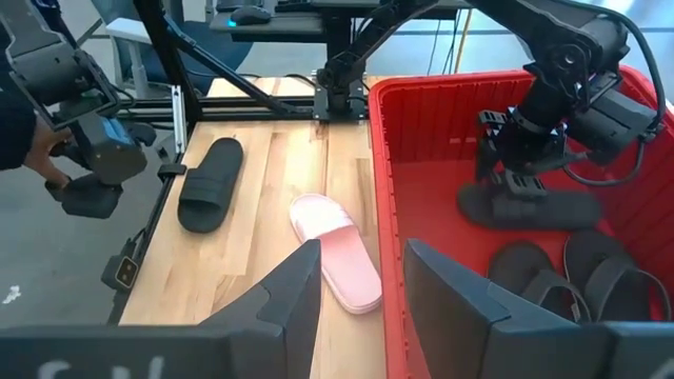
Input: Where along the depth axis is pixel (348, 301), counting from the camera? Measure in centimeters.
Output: about 54.6 centimeters
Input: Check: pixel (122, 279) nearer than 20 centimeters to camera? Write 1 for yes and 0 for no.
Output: 0
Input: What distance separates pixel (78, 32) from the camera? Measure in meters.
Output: about 2.984 meters
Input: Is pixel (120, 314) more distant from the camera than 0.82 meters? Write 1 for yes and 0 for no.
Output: 0
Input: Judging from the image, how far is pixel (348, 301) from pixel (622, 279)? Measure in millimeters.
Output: about 402 millimeters
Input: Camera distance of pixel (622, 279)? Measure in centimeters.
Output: about 49.1 centimeters
